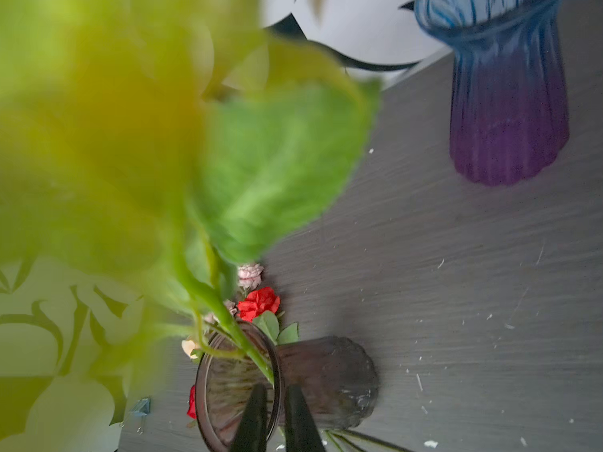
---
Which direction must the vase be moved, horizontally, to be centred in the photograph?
Left.
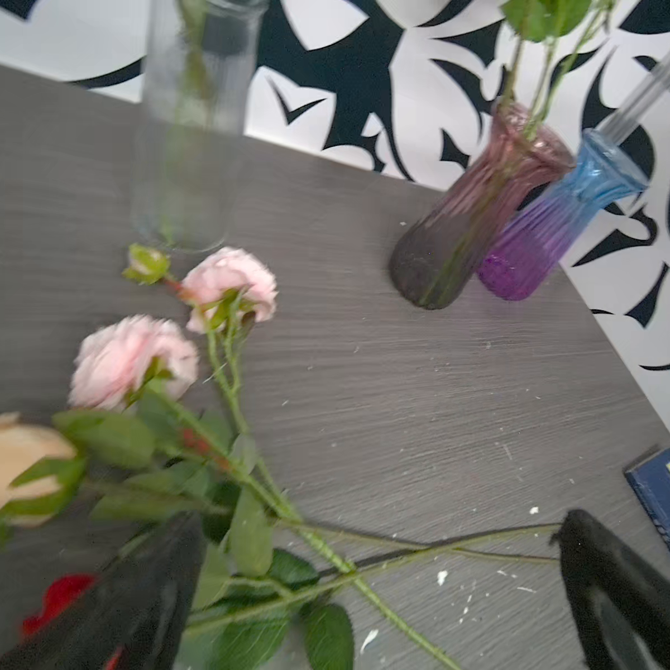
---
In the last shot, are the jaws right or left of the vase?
Left.
